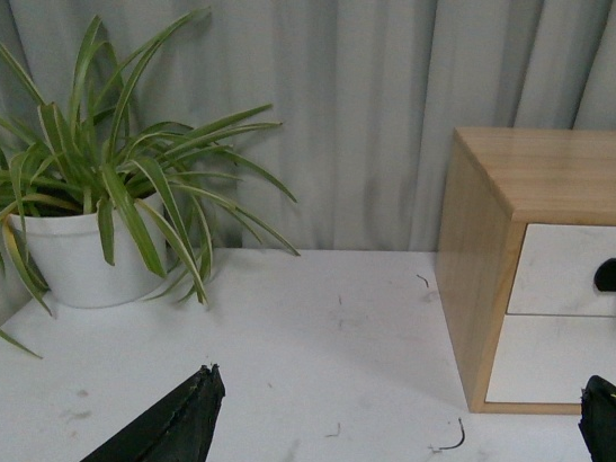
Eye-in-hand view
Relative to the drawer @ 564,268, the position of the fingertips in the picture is lower.
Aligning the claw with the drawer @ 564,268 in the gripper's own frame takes 6 in right and 4 in down.
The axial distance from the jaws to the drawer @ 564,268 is 9 in.
